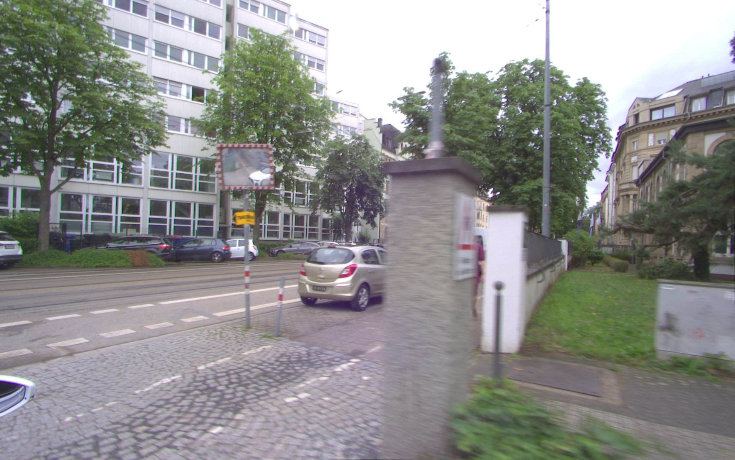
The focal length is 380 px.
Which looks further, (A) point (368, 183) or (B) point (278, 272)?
(A) point (368, 183)

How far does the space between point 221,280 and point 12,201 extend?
26.6m

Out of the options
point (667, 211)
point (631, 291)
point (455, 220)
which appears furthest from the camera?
point (667, 211)

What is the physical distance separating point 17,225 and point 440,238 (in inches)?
1043

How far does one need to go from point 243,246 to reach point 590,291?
2108cm

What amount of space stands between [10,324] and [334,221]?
40.6m

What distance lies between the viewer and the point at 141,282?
1192 centimetres

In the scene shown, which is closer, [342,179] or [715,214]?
[715,214]

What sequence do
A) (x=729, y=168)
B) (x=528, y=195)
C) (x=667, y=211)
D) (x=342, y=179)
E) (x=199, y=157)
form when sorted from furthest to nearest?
(x=342, y=179) → (x=199, y=157) → (x=528, y=195) → (x=667, y=211) → (x=729, y=168)

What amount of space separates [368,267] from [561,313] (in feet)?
13.7

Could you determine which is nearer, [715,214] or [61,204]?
[715,214]

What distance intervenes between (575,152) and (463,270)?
26.9m

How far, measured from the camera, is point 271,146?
6.20 m

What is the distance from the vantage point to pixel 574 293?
32.7 ft

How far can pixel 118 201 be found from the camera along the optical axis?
29.0 m

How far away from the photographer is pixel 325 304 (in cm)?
962

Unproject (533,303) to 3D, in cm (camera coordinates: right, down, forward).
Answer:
(299, 115, 679)

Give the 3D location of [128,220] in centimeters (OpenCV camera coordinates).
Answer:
(-1876, -126, 2937)

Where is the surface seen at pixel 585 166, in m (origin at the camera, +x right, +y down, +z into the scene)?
(17.33, -5.42, 29.99)

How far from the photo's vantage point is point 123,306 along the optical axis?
812 centimetres

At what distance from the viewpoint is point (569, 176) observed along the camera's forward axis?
2515 cm

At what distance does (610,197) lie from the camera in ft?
246

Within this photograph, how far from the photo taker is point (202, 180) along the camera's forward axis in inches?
1431
